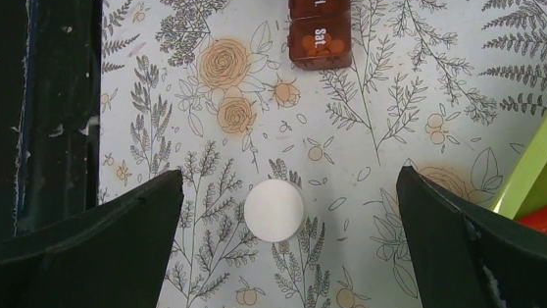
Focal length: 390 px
In the pointing direction, the distance still to close between the jaws and the round white cap at (274,209) is 34mm.
